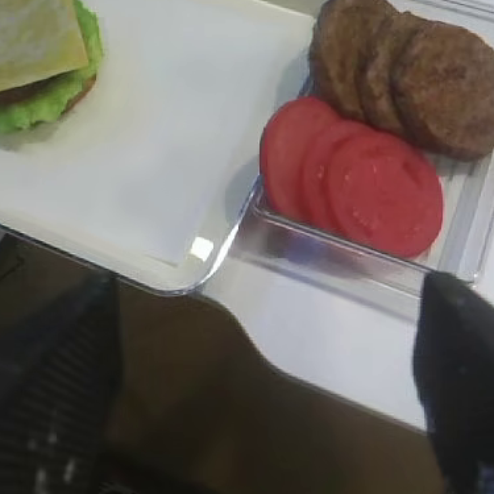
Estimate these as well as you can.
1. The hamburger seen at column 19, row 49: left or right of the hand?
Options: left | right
left
